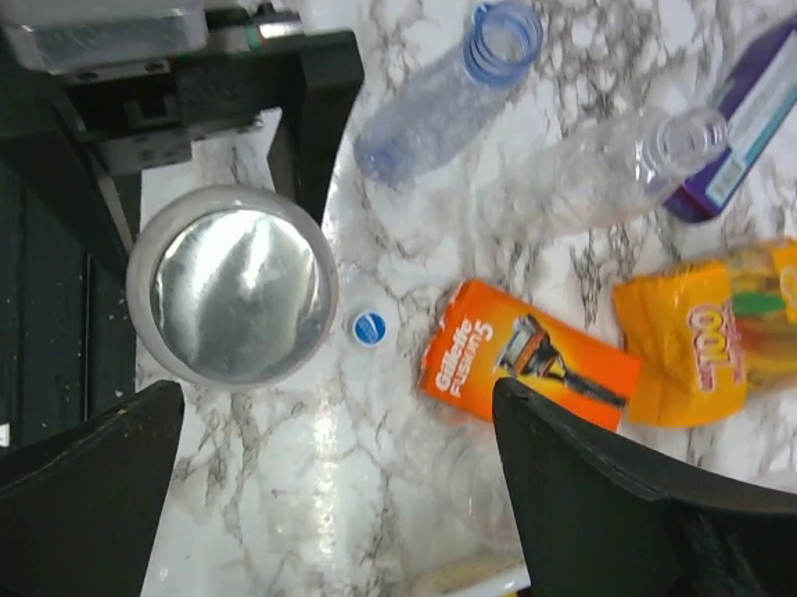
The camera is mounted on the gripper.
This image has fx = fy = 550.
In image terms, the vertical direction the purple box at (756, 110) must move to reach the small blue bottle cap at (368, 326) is down.
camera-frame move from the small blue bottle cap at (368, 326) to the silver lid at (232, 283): 4.5 centimeters left, 1.5 centimeters up and 26.8 centimeters back
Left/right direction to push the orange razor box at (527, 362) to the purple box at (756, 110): right.
